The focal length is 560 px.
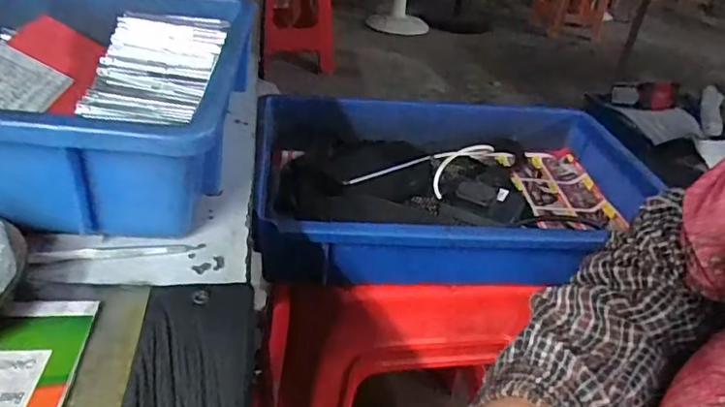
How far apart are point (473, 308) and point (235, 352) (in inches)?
13.35

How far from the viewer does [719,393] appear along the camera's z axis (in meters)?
0.200

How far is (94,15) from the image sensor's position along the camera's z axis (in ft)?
1.629

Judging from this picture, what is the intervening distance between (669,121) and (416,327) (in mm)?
2143

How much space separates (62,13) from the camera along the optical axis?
49.4 cm

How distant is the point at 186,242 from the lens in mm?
323

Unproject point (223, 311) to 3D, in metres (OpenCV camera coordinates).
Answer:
(-0.067, 0.052, 0.269)

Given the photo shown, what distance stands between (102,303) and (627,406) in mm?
255

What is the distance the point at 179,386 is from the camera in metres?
0.230

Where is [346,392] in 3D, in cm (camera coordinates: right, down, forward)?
(-1.6, 18.8, 55.0)

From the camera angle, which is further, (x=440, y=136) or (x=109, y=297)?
(x=440, y=136)

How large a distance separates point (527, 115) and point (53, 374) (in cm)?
62.8

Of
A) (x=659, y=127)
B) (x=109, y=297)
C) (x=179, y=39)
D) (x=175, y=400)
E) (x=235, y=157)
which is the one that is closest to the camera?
(x=175, y=400)

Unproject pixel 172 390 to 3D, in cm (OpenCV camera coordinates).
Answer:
(-7.8, 7.6, 22.8)

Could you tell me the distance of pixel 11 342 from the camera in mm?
246

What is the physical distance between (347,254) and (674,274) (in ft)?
0.823

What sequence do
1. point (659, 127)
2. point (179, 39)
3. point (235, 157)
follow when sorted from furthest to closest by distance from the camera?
1. point (659, 127)
2. point (179, 39)
3. point (235, 157)

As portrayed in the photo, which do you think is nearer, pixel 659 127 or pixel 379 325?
pixel 379 325

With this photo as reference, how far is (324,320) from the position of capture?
0.512 metres

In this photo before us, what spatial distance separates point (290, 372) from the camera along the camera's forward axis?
52.4 cm

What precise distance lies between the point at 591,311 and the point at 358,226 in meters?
0.208

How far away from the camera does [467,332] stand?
0.559 metres

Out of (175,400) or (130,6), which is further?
(130,6)
